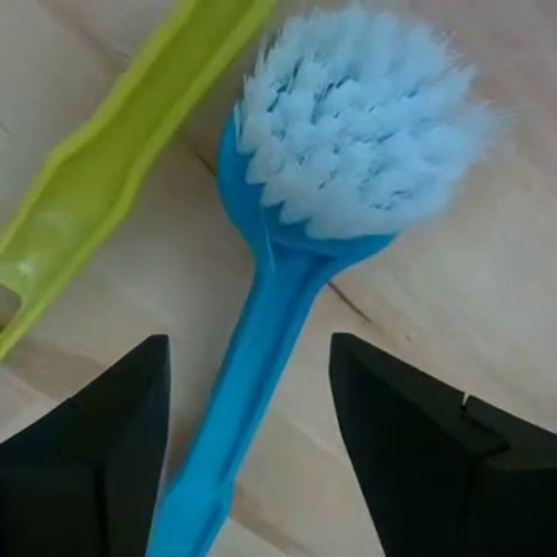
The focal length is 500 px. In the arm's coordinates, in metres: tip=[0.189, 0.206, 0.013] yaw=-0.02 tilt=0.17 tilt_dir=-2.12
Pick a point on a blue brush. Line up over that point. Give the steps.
Blue brush: pixel (351, 141)
Where the gripper would land: (263, 357)
Gap right in the picture ≈ 0.011 m
Gap up in the picture ≈ 0.051 m
Picture right, in the arm's axes = (cos(yaw), sin(yaw)) = (cos(-0.02), sin(-0.02)) = (1.000, -0.020)
Picture up, in the arm's axes = (-sin(yaw), cos(yaw)) = (0.020, 1.000)
Move = gap right × picture right + gap up × picture up = 0.011 × (1.000, -0.020) + 0.051 × (0.020, 1.000) = (0.012, 0.051) m
Target = tip + move = (0.189, 0.206) + (0.012, 0.051) = (0.201, 0.257) m
Length of the move = √(0.012² + 0.051²) = 0.052 m
Lined up before moving (within 0.02 m)? 0.052 ≥ 0.02, so no
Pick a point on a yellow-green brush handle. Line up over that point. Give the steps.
Yellow-green brush handle: pixel (78, 203)
Where the gripper would land: (263, 357)
Gap right in the picture ≈ -0.041 m
Gap up in the picture ≈ 0.032 m
Picture right, in the arm's axes = (cos(yaw), sin(yaw)) = (cos(-0.02), sin(-0.02)) = (1.000, -0.020)
Picture up, in the arm's axes = (-sin(yaw), cos(yaw)) = (0.020, 1.000)
Move = gap right × picture right + gap up × picture up = -0.041 × (1.000, -0.020) + 0.032 × (0.020, 1.000) = (-0.040, 0.033) m
Target = tip + move = (0.189, 0.206) + (-0.040, 0.033) = (0.149, 0.239) m
Length of the move = √((-0.040)² + 0.033²) = 0.052 m
Lined up before moving (within 0.02 m)? 0.052 ≥ 0.02, so no
